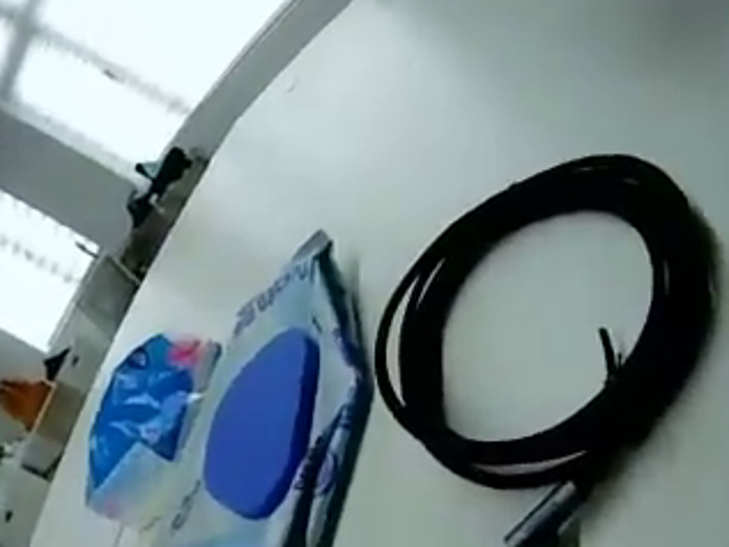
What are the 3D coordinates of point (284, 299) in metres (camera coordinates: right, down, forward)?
(-0.051, 0.016, 0.304)

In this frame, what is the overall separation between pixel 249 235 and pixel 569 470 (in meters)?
0.495

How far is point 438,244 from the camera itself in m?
0.219

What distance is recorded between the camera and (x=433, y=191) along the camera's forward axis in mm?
292

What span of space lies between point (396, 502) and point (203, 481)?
0.433 ft

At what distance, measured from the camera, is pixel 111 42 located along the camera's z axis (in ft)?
7.025

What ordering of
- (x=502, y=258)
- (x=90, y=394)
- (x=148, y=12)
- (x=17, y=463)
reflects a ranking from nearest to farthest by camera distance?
1. (x=502, y=258)
2. (x=90, y=394)
3. (x=148, y=12)
4. (x=17, y=463)

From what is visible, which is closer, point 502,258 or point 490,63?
point 502,258

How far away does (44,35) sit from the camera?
6.751 feet

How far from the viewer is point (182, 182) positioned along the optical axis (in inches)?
92.13

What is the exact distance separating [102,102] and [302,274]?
270.0cm

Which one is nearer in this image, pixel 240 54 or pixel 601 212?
pixel 601 212

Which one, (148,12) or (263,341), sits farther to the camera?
(148,12)

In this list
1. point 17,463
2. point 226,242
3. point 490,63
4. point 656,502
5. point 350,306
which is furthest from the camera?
point 17,463

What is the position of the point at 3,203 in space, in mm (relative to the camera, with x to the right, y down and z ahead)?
(-2512, -689, 2808)

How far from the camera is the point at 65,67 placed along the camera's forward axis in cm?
221.3

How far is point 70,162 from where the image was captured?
8.500 feet

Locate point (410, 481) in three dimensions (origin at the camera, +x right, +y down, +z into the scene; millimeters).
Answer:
(18, 74, 164)

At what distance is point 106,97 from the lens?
235.8 cm

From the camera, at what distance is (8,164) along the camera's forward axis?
100.91 inches

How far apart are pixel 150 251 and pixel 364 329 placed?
2.586m

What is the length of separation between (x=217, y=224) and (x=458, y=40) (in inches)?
20.21

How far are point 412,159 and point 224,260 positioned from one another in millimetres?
330
